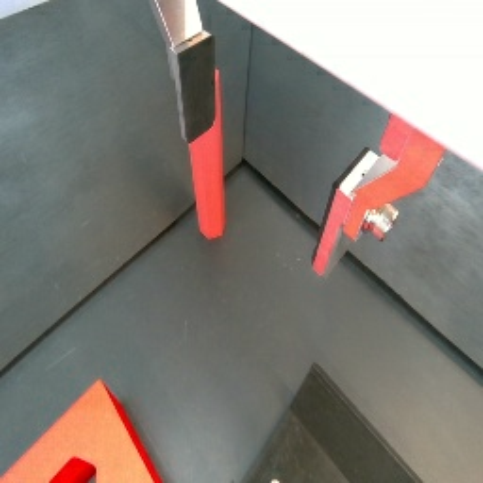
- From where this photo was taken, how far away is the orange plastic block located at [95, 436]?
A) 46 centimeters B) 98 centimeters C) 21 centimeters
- C)
